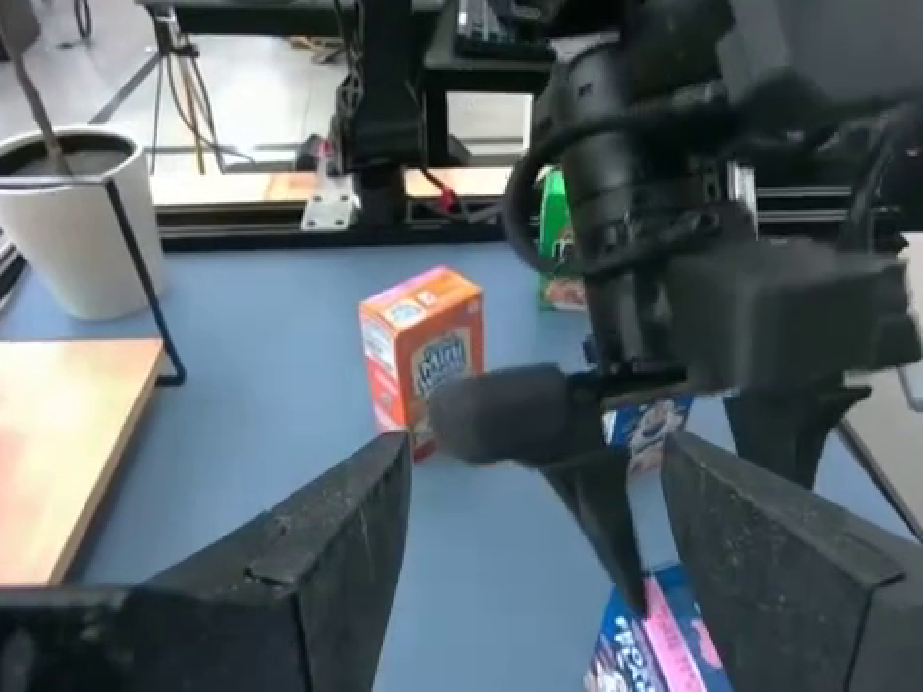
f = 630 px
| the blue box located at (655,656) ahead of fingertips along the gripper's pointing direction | 9.1 cm |
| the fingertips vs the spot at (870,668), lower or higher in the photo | higher |
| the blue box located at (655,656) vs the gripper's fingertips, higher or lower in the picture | lower |
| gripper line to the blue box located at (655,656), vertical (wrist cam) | 13.9 cm down |
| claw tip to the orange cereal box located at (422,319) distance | 28.8 cm |
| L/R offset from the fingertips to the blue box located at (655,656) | 5.7 cm to the right |
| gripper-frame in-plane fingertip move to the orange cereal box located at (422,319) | 4.7 cm to the left, then 6.2 cm down |
